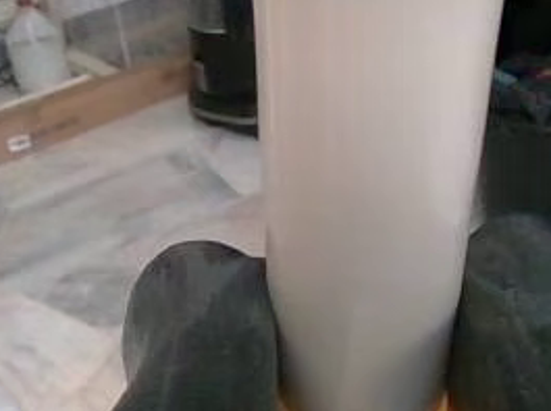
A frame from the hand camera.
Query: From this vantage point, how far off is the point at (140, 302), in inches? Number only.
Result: 4.0
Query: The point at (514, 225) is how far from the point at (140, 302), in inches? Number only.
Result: 1.8
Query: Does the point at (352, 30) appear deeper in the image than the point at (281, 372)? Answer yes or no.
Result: no
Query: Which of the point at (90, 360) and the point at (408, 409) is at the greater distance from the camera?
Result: point at (90, 360)
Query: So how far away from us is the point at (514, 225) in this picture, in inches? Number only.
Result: 3.9
